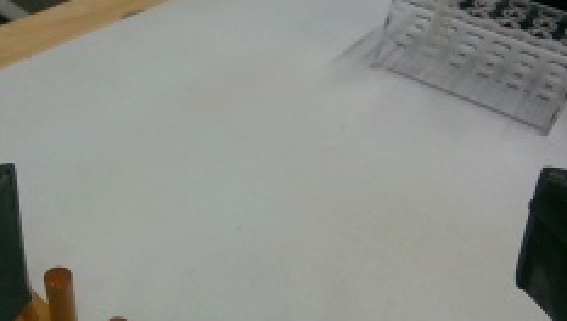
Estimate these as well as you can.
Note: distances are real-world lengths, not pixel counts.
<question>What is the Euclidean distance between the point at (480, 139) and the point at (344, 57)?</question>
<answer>144 mm.</answer>
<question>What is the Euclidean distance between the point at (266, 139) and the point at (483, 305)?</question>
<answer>175 mm.</answer>
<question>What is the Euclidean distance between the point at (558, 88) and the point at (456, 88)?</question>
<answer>78 mm.</answer>
